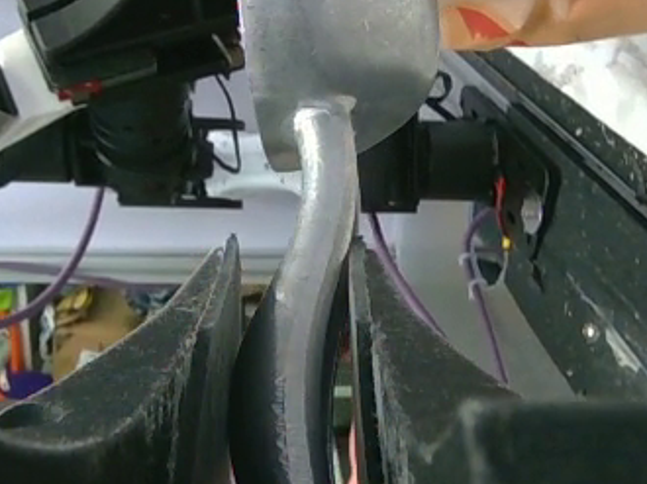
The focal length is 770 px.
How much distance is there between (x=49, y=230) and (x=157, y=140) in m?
0.493

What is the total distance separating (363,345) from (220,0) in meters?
0.289

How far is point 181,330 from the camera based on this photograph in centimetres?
10.1

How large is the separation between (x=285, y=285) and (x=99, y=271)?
2.618ft

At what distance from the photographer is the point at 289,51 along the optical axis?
0.479ft

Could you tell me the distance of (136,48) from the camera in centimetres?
35.9

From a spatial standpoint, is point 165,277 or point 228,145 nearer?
point 228,145

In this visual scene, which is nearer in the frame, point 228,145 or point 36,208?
point 228,145

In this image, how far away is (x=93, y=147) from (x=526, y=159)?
0.292 m

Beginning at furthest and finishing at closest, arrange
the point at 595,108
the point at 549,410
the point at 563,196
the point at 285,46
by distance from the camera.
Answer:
the point at 563,196 → the point at 595,108 → the point at 285,46 → the point at 549,410

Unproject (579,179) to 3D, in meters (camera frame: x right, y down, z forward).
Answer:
(0.159, -0.039, 0.476)

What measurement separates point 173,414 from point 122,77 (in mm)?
303

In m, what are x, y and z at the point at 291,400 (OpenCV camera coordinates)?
(-0.005, 0.023, 0.118)

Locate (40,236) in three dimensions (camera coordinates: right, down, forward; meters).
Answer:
(-0.317, -0.008, 0.867)

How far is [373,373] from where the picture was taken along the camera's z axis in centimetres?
9.1

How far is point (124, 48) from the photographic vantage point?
357mm

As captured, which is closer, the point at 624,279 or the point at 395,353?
the point at 395,353

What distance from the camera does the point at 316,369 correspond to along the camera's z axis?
12.1 cm

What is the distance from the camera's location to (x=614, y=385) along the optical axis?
0.432 m

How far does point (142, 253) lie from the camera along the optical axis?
35.05 inches

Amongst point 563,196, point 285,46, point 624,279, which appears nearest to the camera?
point 285,46

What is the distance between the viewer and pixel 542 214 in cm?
51.6

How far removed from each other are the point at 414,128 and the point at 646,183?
7.51 inches
